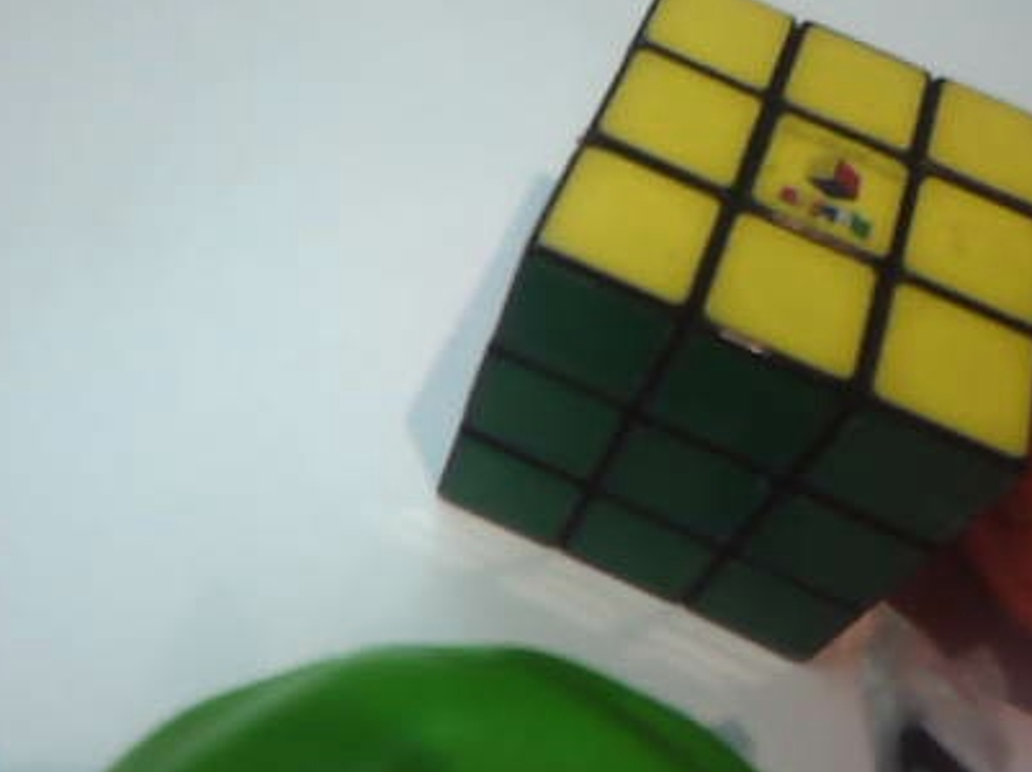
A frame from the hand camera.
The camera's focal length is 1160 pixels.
The cube measures 0.06 metres across.
The real-world length of the cube comes to approximately 0.08 metres.
The cube appears at a camera distance of 0.12 metres.
